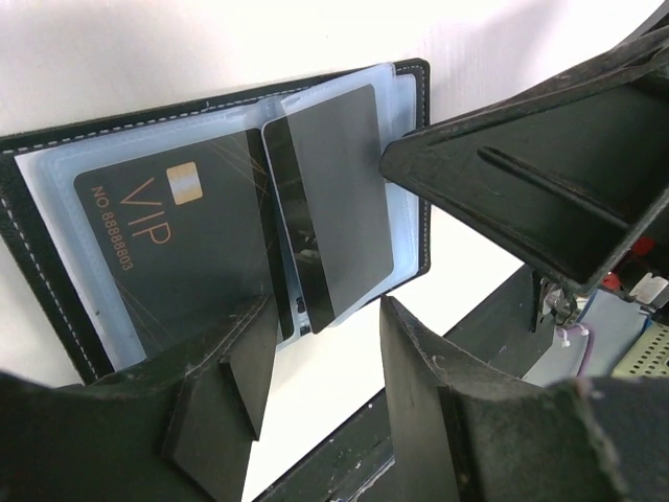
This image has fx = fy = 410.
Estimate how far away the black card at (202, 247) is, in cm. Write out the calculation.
True size ≈ 5.3 cm
Edge pixels: (110, 268), (276, 231)
Size in pixels = √((276 − 110)² + (268 − 231)²) = 170 px
Distance = focal length × true size ÷ size in pixels = 410 × 5.3 ÷ 170 = 12.8 cm
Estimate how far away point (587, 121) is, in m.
0.120
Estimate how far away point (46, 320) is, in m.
0.116
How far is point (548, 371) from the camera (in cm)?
43.9
